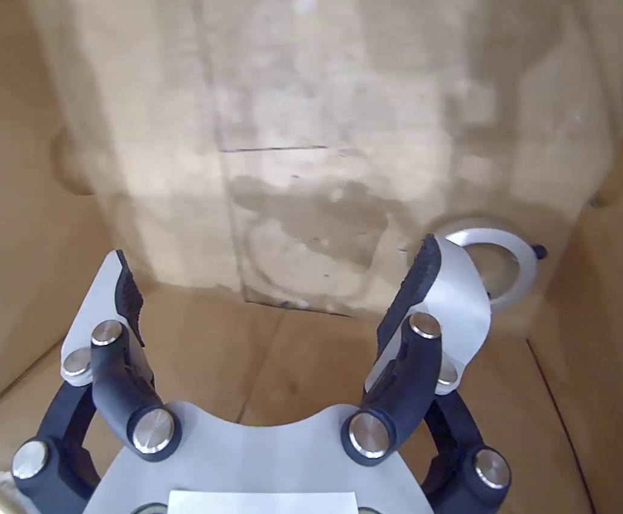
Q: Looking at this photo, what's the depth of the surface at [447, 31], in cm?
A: 11.4 cm
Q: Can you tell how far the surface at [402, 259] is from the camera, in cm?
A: 17.3 cm
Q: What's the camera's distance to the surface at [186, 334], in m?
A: 0.198 m
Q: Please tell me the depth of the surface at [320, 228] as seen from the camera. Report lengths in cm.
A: 17.4 cm
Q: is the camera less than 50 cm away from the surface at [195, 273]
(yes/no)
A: yes
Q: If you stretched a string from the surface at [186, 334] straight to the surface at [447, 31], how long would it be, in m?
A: 0.224 m
